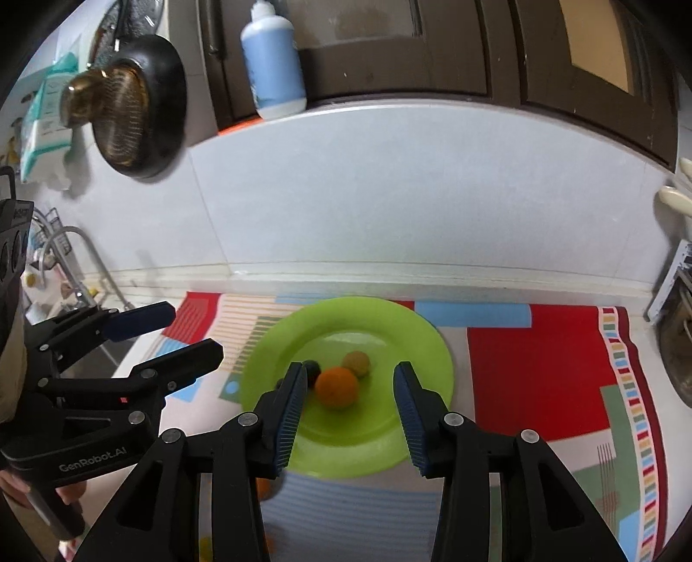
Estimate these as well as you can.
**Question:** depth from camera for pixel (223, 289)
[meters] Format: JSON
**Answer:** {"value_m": 0.385}

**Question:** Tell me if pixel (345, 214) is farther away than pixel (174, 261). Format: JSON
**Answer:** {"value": false}

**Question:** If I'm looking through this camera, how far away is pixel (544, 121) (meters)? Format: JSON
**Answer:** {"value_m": 0.166}

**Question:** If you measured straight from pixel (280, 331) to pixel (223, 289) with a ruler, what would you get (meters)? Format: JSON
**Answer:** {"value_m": 0.149}

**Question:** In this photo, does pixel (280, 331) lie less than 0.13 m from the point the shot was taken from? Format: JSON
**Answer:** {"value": false}

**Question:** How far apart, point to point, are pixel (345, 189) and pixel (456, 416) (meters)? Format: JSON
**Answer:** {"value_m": 0.248}

